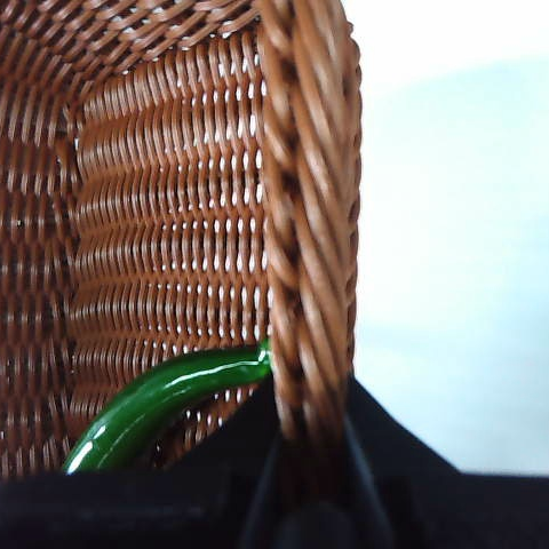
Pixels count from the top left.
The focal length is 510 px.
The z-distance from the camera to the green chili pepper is 146 mm.
